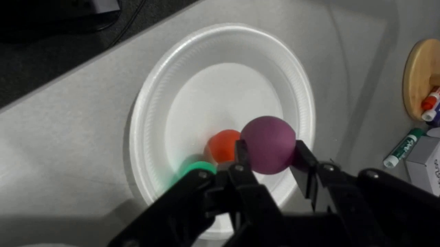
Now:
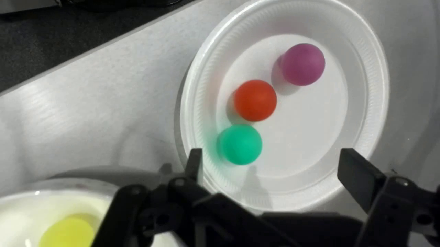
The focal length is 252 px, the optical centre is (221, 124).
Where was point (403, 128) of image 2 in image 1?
[330, 130]
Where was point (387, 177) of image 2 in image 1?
on the gripper
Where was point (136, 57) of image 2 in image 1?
[72, 101]
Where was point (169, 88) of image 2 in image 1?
[112, 128]
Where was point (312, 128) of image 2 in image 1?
hidden
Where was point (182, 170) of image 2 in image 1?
[137, 208]
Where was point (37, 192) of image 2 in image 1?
out of view
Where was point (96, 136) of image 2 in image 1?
[34, 191]
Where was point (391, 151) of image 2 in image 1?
[325, 152]
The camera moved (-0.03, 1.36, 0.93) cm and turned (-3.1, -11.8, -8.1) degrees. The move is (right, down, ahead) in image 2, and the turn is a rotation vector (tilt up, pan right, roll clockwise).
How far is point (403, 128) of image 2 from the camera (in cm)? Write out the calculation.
Match in image 1: (330, 130)
Lens distortion: small
Without the rotation = (330, 130) rotated by (3.1, 11.8, 8.1) degrees = (397, 137)
Shift in y = 137 − 128 = 9 px, too small to triangulate
Depth by eye ≈ 32.4 cm
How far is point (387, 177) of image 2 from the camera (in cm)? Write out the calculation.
Match in image 1: it moves with the camera, so can't triangulate
Depth by eye ≈ 12.0 cm
